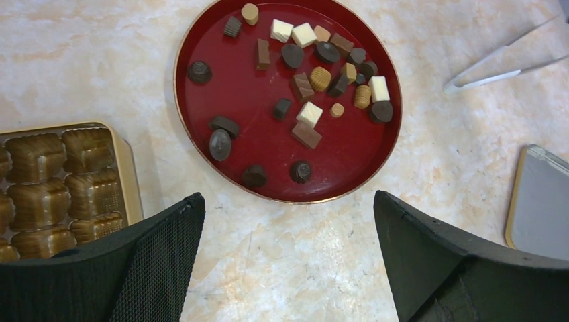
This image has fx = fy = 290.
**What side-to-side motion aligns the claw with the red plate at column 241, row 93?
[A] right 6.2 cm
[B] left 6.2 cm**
B

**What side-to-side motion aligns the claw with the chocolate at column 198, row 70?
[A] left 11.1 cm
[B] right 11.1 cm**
A

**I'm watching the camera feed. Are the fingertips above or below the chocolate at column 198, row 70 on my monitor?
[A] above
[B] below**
B

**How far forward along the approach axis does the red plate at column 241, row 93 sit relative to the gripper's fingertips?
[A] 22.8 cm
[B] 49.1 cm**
A

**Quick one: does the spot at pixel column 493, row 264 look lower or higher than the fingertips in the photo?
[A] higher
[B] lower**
B

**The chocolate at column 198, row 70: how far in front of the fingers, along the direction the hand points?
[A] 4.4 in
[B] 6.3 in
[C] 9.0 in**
C

